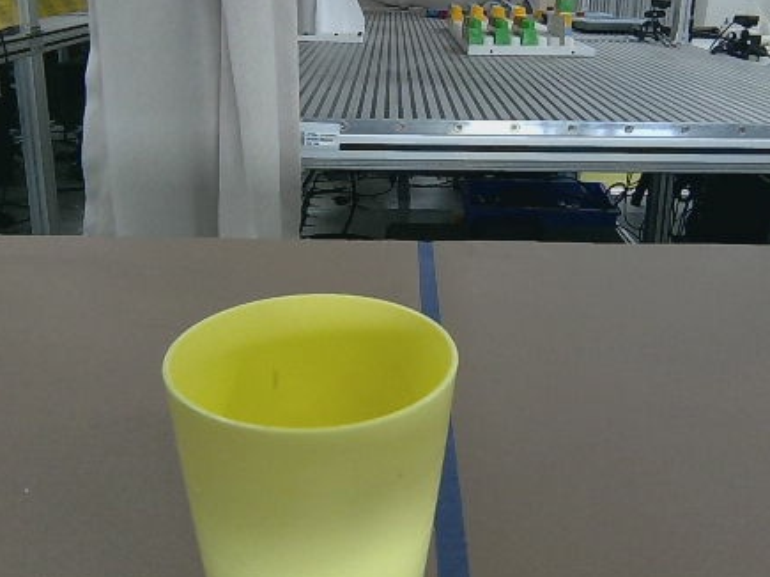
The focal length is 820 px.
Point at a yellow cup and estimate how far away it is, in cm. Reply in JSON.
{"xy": [312, 399], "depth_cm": 26.0}
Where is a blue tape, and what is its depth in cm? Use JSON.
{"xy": [454, 567], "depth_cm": 26.7}
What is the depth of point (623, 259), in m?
0.539
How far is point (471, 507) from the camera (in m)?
0.296
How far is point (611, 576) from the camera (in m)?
0.264
